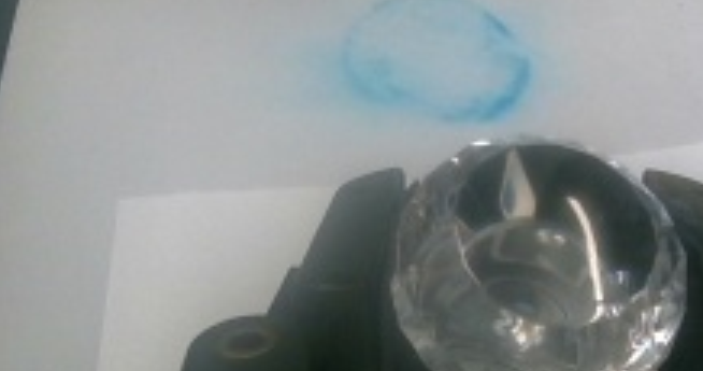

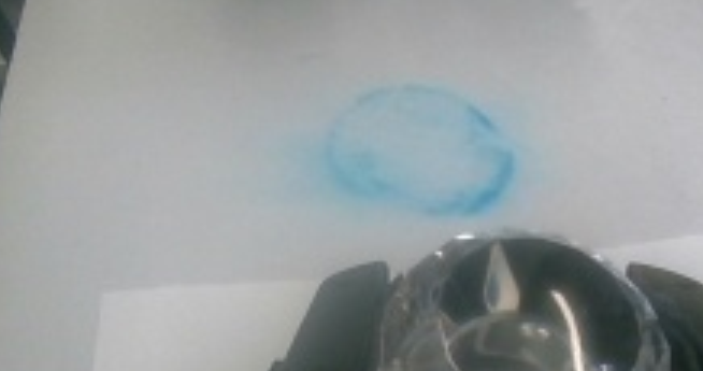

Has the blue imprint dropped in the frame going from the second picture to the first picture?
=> no
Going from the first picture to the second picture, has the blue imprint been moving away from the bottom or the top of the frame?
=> the top
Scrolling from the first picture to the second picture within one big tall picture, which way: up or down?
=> up
